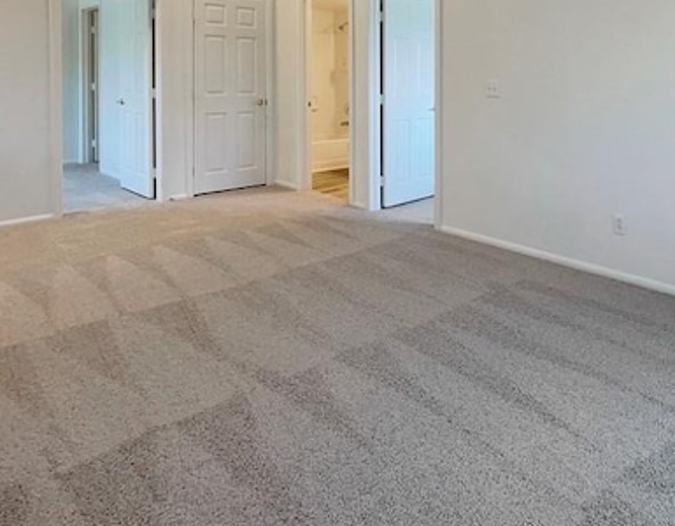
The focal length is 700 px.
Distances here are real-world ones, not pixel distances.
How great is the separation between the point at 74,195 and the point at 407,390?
5629 mm

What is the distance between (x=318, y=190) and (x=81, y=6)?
452cm

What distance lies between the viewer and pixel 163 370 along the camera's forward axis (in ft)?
10.1

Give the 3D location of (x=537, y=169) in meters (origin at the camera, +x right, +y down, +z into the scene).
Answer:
(1.48, -0.69, 5.19)

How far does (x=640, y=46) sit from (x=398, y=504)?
354 centimetres

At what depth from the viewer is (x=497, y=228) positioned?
555 centimetres

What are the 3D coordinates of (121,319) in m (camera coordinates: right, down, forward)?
(-1.12, 0.30, 3.70)

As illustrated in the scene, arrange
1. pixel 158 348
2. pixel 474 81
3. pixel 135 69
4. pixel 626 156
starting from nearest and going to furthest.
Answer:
1. pixel 158 348
2. pixel 626 156
3. pixel 474 81
4. pixel 135 69

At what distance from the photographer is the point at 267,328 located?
3.60 meters

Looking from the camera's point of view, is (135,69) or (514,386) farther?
(135,69)

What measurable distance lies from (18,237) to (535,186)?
3.94 m

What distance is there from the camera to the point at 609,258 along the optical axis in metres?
4.77

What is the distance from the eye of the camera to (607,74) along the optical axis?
462cm

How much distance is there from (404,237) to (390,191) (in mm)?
1398

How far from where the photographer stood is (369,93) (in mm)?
6707

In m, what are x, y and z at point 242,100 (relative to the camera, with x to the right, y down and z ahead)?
(-1.02, -1.74, 7.71)

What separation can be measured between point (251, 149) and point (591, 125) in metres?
4.14

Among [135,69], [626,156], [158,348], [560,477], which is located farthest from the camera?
[135,69]

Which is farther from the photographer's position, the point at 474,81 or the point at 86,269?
the point at 474,81

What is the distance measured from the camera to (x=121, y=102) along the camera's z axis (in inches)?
314

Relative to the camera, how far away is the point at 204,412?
106 inches

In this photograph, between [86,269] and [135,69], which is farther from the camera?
[135,69]

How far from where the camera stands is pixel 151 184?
7268 mm
